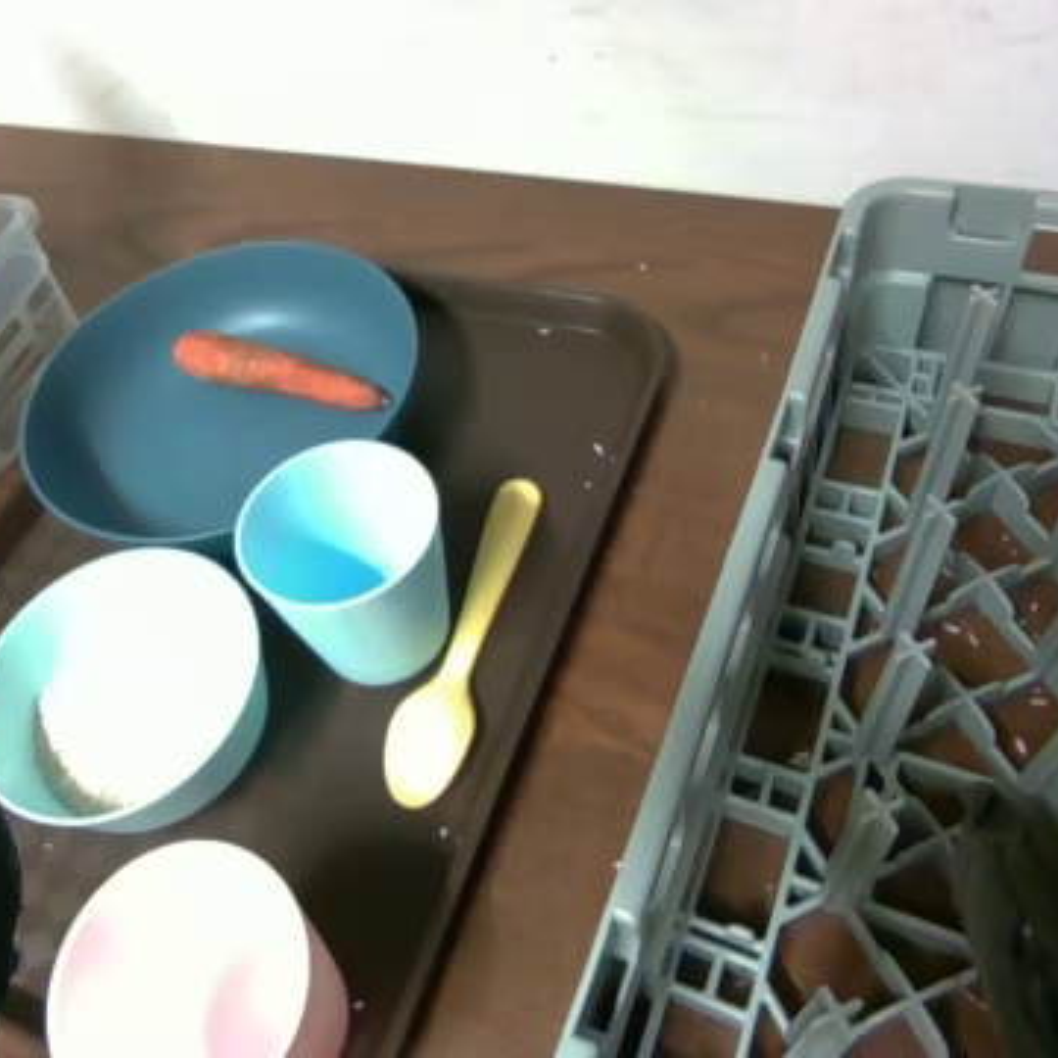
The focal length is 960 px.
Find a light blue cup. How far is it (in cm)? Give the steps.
Location: (336, 530)
Edges: (330, 445), (351, 679)
Span in pixels = √((351 - 330)² + (679 - 445)²) = 235 px
Actual span ≈ 9.5 cm
Distance from the camera = focal length · actual span / span in pixels = 960 · 9.5 / 235 = 38.8 cm
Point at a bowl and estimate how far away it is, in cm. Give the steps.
Location: (154, 442)
Edges: (56, 514), (374, 268)
Span in pixels = √((374 - 56)² + (514 - 268)²) = 402 px
Actual span ≈ 20.0 cm
Distance from the camera = focal length · actual span / span in pixels = 960 · 20.0 / 402 = 47.8 cm
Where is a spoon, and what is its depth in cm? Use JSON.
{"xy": [433, 721], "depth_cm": 38.4}
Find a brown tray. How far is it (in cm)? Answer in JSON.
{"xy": [545, 362], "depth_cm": 50.3}
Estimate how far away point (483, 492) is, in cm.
45.8
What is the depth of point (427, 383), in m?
0.509
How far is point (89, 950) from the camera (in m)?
0.277
